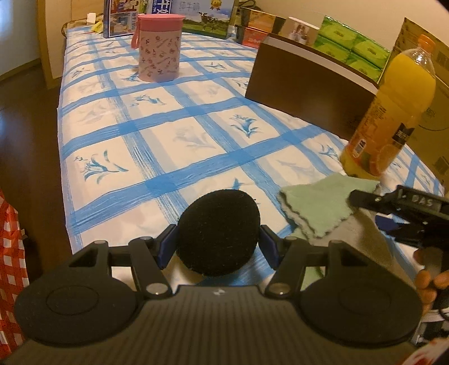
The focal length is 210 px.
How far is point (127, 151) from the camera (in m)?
0.237
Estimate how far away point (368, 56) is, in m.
0.483
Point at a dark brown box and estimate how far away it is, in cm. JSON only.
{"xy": [302, 89], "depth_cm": 33.5}
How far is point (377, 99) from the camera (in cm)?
23.2
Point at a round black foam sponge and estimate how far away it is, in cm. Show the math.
Pixel: (219, 231)
Opposite edges: (213, 276), (222, 189)
Apparent span = √((222 - 213)² + (276 - 189)²) = 87 px
True span ≈ 6.1 cm
Distance = focal length · true span / apparent span = 210 · 6.1 / 87 = 14.7 cm
